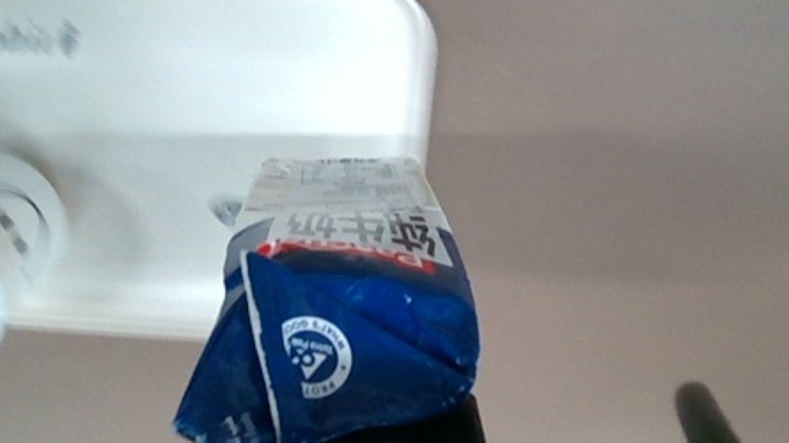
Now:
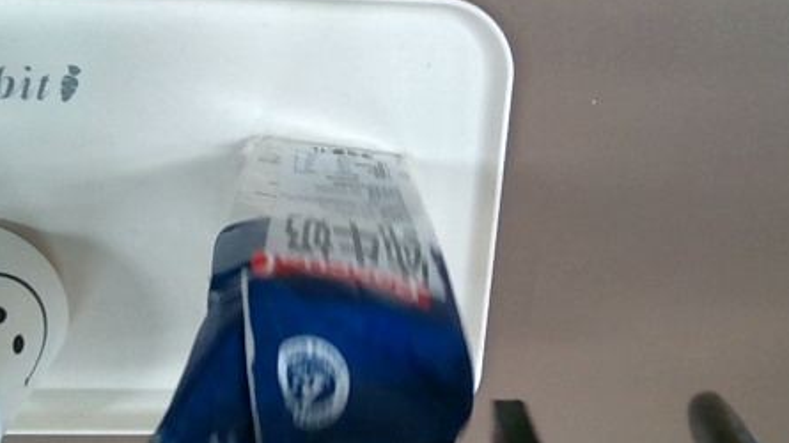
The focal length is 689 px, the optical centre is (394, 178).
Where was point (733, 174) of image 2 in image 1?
[632, 141]
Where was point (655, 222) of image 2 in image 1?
[562, 179]
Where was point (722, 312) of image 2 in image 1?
[623, 261]
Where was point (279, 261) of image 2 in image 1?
moved
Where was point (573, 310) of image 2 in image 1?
[491, 251]
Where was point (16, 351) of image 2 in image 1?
[20, 251]
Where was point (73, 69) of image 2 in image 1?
[72, 29]
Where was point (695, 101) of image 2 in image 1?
[598, 76]
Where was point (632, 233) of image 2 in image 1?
[542, 187]
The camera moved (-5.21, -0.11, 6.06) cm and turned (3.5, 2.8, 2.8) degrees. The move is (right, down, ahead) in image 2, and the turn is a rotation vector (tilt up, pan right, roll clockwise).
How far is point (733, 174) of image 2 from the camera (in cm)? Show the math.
In image 1: (632, 141)
Lens distortion: small
With the camera's turn undone = (632, 141) rotated by (-3.5, -2.8, -2.8) degrees = (593, 173)
Shift in x = 593 − 733 = -140 px
Pixels from centre = 593 − 394 = 199 px
Depth = (focal length × move right − pixels from centre × move ahead) ÷ shift = (689 × (-5.21) − 199 × 6.06) ÷ (-140) = (-3589.69 − 1205.94) ÷ (-140) = -4795.63 ÷ (-140) = 34.3 cm
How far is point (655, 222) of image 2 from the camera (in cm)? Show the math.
In image 1: (562, 179)
Lens distortion: small
With the camera's turn undone = (562, 179) rotated by (-3.5, -2.8, -2.8) degrees = (528, 214)
Shift in x = 528 − 655 = -127 px
Pixels from centre = 528 − 394 = 134 px
Depth = (focal length × move right − pixels from centre × move ahead) ÷ shift = (689 × (-5.21) − 134 × 6.06) ÷ (-127) = (-3589.69 − 812.04) ÷ (-127) = -4401.73 ÷ (-127) = 34.7 cm
